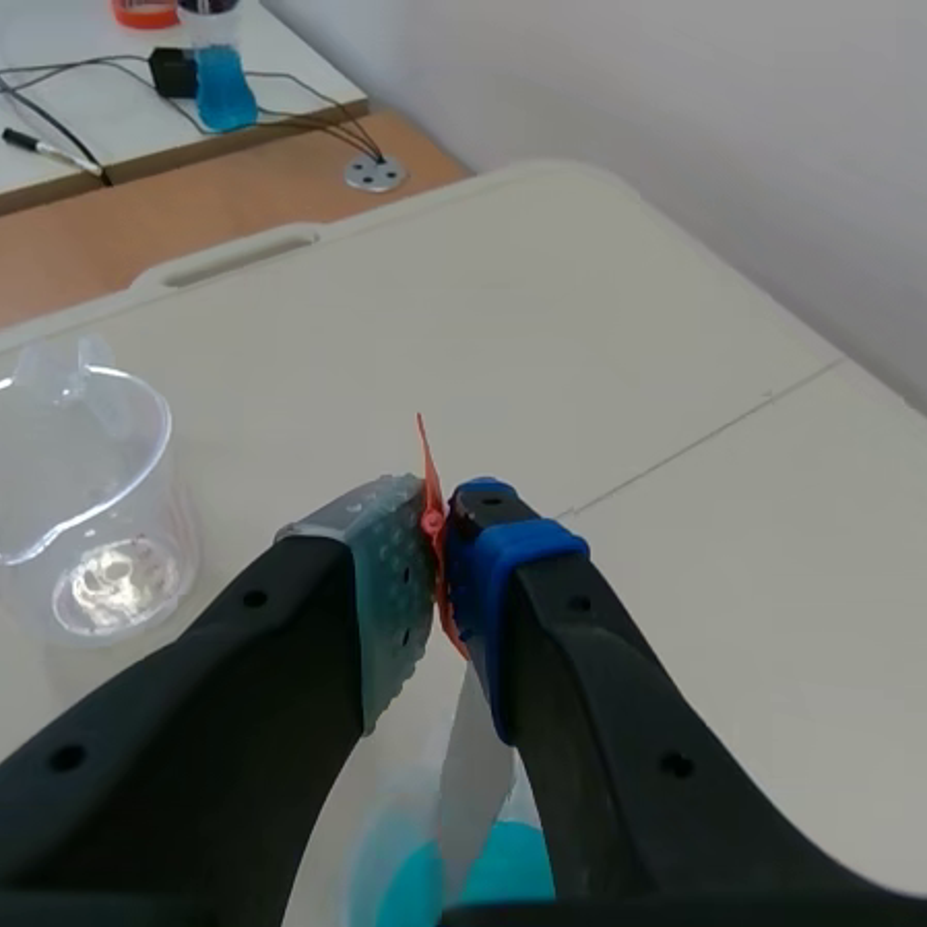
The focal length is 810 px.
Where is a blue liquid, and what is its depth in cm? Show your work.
Position in the image: (226, 102)
Edge pixels: (196, 93), (247, 83)
Apparent size = √((247 - 196)² + (93 - 83)²) = 52 px
True size ≈ 6.0 cm
Depth = focal length · true size / apparent size = 810 · 6.0 / 52 = 93.5 cm
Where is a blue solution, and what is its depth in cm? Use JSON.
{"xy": [510, 872], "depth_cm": 28.1}
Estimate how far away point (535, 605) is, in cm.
9.1
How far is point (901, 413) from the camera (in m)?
0.47
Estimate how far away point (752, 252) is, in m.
0.69
